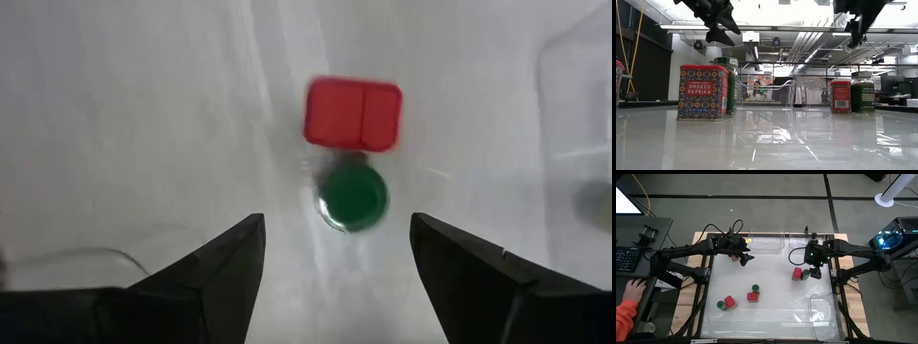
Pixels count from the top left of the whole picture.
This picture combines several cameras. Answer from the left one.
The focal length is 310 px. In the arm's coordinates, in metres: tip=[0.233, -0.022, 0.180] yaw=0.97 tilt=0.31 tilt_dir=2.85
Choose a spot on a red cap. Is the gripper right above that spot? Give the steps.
Red cap: pixel (353, 115)
Where the gripper would land: (341, 194)
Offset right in the picture: about 0.008 m
Offset up in the picture: about 0.052 m
Picture right, in the arm's axes = (cos(yaw), sin(yaw)) = (cos(0.97), sin(0.97)) = (0.565, 0.825)
Picture up, in the arm's axes = (-sin(yaw), cos(yaw)) = (-0.825, 0.565)
Move = offset right * picture right + offset up * picture up = 0.008 * (0.565, 0.825) + 0.052 * (-0.825, 0.565) = (-0.038, 0.036) m
Goal = tip + move = (0.233, -0.022) + (-0.038, 0.036) = (0.195, 0.014) m
Length of the move = sqrt((-0.038)^2 + 0.036^2) = 0.052 m
Lined up (within 0.02 m)? 0.052 >= 0.02, so no
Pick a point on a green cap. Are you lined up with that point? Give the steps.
Green cap: pixel (353, 195)
Where the gripper would land: (341, 194)
Offset right in the picture: about 0.008 m
Offset up in the picture: about -0.001 m
Picture right, in the arm's axes = (cos(yaw), sin(yaw)) = (cos(0.97), sin(0.97)) = (0.565, 0.825)
Picture up, in the arm's axes = (-sin(yaw), cos(yaw)) = (-0.825, 0.565)
Move = offset right * picture right + offset up * picture up = 0.008 * (0.565, 0.825) + (-0.001) * (-0.825, 0.565) = (0.005, 0.006) m
Goal = tip + move = (0.233, -0.022) + (0.005, 0.006) = (0.238, -0.016) m
Length of the move = sqrt(0.005^2 + 0.006^2) = 0.008 m
Lined up (within 0.02 m)? 0.008 < 0.02, so yes
